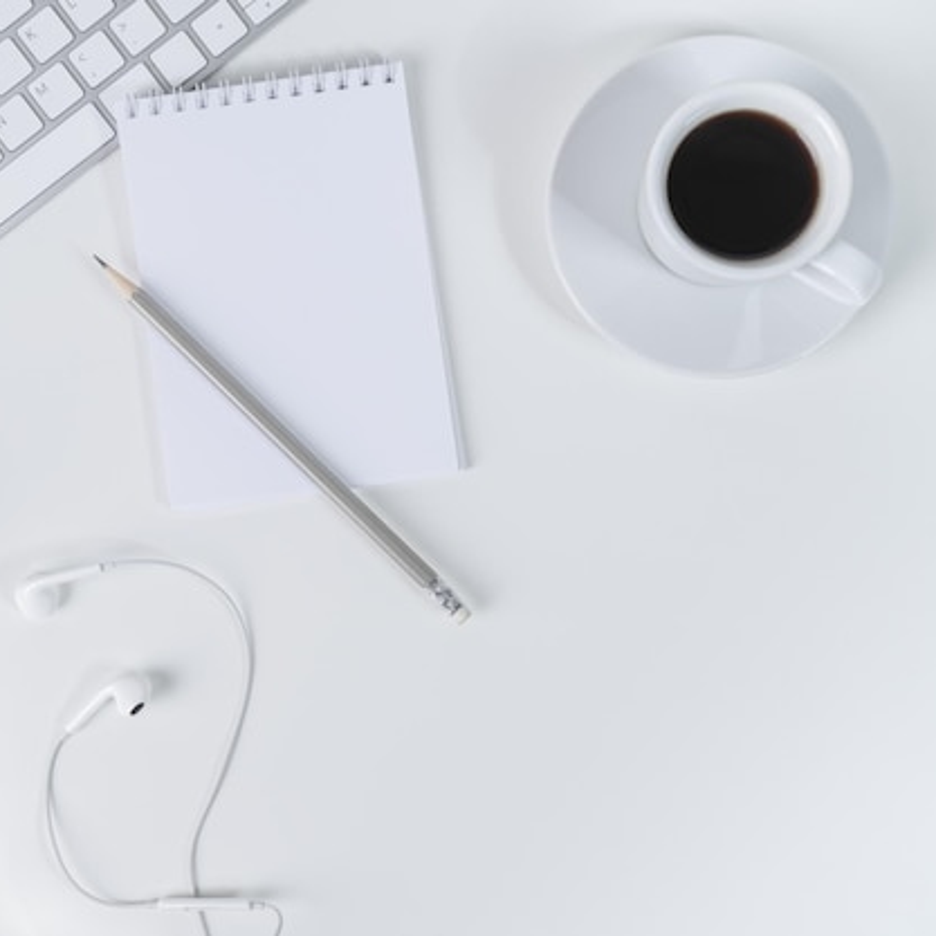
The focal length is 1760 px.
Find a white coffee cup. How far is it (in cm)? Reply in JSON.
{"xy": [793, 243], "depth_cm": 59.7}
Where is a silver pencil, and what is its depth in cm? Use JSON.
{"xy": [288, 443], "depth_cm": 64.1}
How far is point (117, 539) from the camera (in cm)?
65.9
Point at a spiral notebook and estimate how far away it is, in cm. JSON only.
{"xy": [290, 279], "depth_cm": 64.8}
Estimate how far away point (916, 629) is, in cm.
65.0
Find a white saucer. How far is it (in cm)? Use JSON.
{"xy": [631, 265], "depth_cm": 62.4}
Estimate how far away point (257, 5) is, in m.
0.644
